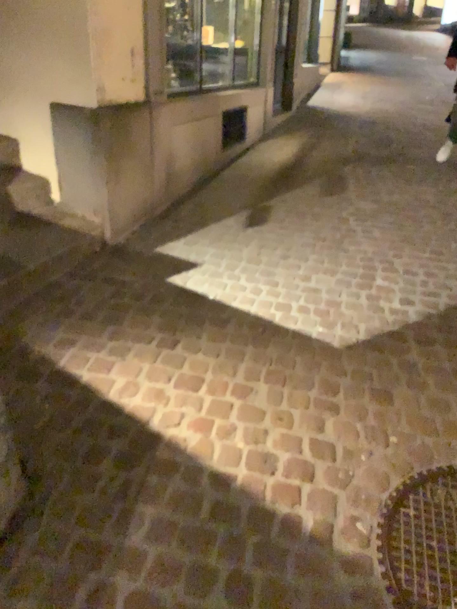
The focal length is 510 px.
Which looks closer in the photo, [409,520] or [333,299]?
[409,520]

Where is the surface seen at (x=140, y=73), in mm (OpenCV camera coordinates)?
(-496, -1276, 2920)

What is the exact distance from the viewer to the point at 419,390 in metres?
1.95

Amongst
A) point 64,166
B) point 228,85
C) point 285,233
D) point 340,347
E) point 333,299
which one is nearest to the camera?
point 340,347

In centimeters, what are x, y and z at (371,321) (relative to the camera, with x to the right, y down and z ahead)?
(66, 11, 235)

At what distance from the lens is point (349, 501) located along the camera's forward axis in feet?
4.91

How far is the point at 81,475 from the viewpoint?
1531 mm

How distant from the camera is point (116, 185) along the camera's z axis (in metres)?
2.99

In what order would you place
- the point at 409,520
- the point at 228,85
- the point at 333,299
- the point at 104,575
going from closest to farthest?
the point at 104,575, the point at 409,520, the point at 333,299, the point at 228,85

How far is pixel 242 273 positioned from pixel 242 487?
138cm

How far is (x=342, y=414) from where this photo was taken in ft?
5.96

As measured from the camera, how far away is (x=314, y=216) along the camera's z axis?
3504 millimetres

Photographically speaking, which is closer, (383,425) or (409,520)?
(409,520)

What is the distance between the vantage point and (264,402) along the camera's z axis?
1.85 m

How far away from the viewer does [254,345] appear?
2.15m

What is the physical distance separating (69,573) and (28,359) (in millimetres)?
911

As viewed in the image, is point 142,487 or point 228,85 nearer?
point 142,487

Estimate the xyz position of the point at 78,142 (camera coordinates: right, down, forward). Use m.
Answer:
(-0.82, -0.86, 2.83)

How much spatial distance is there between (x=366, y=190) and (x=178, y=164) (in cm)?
147

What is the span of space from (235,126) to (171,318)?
3.06 metres

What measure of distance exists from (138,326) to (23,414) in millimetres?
648

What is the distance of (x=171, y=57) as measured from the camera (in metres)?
3.48

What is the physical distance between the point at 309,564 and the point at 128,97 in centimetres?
251
